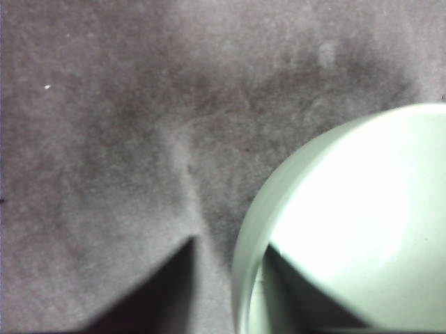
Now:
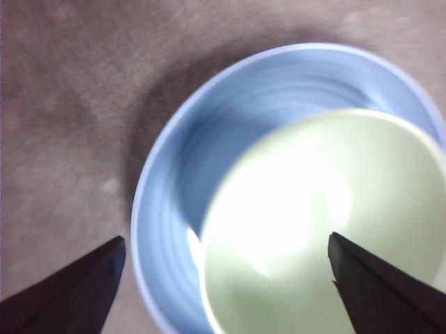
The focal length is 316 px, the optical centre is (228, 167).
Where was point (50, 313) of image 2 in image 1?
on the gripper
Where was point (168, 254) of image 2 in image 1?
out of view
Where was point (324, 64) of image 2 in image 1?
out of view
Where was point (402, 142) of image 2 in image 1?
out of view
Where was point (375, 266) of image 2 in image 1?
on the gripper
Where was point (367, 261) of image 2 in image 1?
on the gripper
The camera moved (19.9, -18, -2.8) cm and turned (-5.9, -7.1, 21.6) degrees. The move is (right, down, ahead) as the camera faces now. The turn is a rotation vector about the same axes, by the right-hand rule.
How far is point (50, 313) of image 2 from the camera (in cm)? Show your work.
Same point in image 1: it moves with the camera, so can't triangulate
Estimated depth ≈ 7.9 cm
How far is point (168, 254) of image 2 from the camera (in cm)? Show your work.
Same point in image 1: out of view, so can't triangulate
Estimated depth ≈ 18.0 cm
